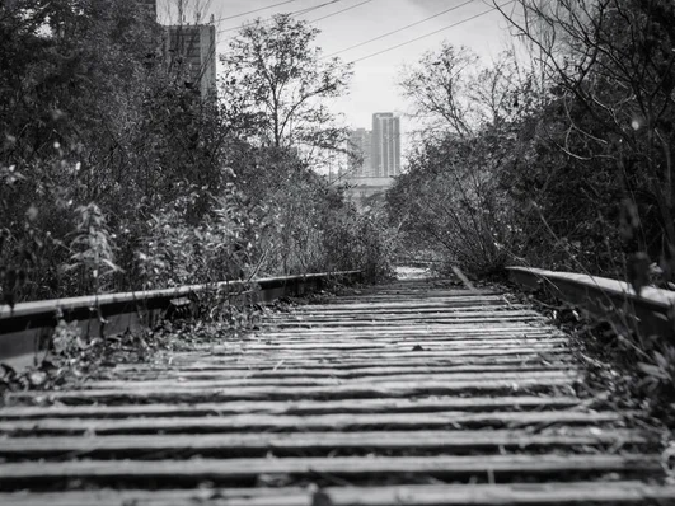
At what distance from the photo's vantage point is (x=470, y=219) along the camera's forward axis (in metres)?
15.3

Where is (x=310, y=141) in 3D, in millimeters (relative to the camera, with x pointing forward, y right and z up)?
(31952, -1291, 5379)

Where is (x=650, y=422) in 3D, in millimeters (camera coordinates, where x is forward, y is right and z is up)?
(2515, 1190, -646)

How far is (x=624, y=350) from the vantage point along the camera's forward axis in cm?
348

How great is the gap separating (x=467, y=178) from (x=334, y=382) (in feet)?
43.6

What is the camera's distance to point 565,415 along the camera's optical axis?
8.51 feet

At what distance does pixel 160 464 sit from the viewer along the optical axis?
7.01ft

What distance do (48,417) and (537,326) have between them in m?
3.81

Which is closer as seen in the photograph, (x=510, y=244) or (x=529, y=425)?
(x=529, y=425)

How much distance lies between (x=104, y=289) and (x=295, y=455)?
4.15 meters

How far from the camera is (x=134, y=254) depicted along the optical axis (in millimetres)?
6029

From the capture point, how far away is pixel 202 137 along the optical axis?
11.2 meters

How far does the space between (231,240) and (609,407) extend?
4.49 m

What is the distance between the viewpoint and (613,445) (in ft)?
7.42

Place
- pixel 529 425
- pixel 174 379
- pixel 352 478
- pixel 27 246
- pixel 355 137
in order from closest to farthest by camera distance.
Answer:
pixel 352 478, pixel 529 425, pixel 174 379, pixel 27 246, pixel 355 137

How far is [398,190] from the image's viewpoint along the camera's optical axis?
42.0 metres

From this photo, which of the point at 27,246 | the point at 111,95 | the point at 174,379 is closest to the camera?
the point at 174,379

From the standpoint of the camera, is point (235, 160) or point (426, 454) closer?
point (426, 454)

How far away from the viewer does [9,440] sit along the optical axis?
2.40 metres

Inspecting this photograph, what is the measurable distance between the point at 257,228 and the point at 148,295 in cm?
281

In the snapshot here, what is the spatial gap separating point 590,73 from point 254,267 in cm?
556

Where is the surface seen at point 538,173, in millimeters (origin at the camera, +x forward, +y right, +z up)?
(11019, 3348, 1325)

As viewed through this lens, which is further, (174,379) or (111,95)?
(111,95)
